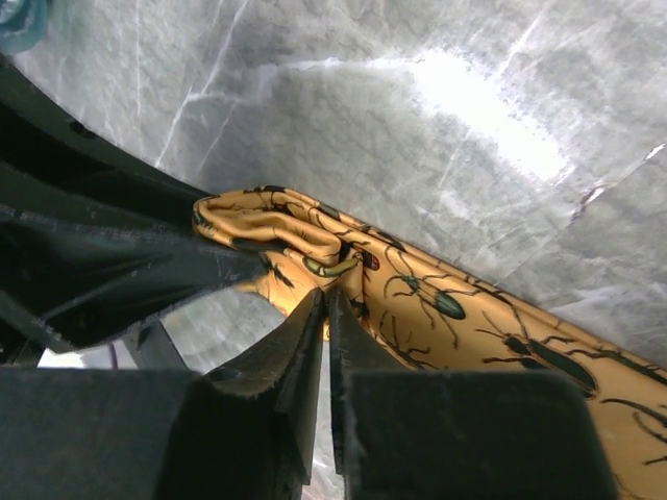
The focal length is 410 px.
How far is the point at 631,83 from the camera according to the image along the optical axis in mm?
81

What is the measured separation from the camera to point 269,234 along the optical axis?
0.154 m

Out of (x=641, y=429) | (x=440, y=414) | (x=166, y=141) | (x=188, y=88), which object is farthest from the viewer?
(x=166, y=141)

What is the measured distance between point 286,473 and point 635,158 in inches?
3.61

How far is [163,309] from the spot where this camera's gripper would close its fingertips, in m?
0.067

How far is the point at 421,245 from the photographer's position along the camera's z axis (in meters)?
0.130

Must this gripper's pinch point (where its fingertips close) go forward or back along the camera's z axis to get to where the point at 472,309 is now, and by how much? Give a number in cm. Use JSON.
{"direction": "back", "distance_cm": 3.4}

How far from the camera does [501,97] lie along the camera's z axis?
9.9 centimetres

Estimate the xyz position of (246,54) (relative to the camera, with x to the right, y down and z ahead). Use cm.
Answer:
(-3.8, -7.7, 16.3)

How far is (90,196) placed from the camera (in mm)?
156

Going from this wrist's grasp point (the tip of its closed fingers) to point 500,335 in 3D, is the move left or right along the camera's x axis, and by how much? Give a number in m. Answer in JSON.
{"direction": "right", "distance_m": 0.049}

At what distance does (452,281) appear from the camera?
119 mm

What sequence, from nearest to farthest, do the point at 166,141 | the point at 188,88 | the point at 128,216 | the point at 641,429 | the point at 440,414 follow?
the point at 440,414 < the point at 641,429 < the point at 128,216 < the point at 188,88 < the point at 166,141

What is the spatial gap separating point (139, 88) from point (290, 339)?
0.713 feet

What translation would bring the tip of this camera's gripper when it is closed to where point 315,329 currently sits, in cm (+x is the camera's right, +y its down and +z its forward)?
(-0.1, 0.2, -4.6)

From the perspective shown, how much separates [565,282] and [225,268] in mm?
115

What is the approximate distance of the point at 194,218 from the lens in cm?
16.2

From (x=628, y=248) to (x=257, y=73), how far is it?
0.138 meters

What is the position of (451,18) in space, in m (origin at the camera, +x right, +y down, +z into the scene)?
(0.028, -0.058, 0.102)

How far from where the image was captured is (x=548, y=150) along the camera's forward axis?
9.5 cm

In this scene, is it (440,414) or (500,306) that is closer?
(440,414)

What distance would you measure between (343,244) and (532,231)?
65 millimetres

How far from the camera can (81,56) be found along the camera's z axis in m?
0.296

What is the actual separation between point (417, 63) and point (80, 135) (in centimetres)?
12.4

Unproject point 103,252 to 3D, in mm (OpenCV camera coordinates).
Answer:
(-84, 2, 144)

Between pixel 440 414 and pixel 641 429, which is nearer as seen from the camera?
pixel 440 414
